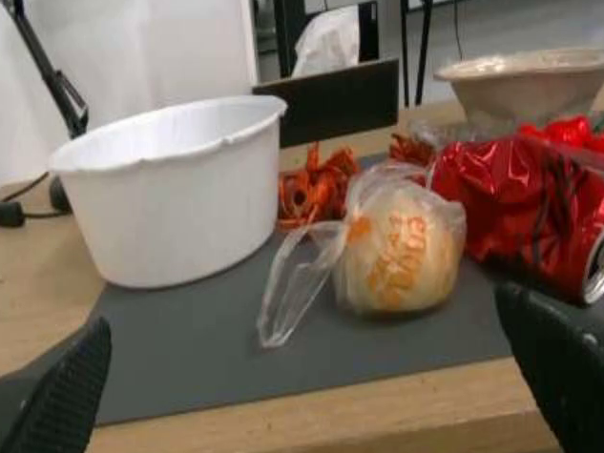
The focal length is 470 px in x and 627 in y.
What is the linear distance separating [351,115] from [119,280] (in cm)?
45.6

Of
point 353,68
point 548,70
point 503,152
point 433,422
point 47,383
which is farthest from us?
point 353,68

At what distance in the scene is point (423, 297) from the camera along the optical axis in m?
0.29

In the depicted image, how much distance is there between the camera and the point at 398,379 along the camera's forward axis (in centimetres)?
25.8

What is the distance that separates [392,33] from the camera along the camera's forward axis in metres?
2.73

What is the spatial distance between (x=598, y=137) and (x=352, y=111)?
0.36 metres

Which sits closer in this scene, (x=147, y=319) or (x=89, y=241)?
(x=147, y=319)

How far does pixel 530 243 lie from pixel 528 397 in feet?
0.33

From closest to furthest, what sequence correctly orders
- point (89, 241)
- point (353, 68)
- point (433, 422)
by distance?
1. point (433, 422)
2. point (89, 241)
3. point (353, 68)

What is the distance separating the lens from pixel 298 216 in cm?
42.5

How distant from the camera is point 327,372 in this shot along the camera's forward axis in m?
0.27

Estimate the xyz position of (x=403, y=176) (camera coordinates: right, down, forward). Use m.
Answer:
(0.073, -0.026, 0.351)

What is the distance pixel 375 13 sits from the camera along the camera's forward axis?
8.840ft

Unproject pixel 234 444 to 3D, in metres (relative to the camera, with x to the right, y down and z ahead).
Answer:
(-0.035, 0.084, 0.230)

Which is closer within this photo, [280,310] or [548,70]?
[280,310]

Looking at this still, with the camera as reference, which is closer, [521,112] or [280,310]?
[280,310]

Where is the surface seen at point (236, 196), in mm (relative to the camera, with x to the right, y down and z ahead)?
(-54, -17, 380)

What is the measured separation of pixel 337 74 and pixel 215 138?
10.25 inches

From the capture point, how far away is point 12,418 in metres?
0.07

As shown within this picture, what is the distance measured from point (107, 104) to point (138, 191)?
52.8 cm

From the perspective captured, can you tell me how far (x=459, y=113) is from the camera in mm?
741

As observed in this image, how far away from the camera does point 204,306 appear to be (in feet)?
1.15

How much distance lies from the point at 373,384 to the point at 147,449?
0.12m
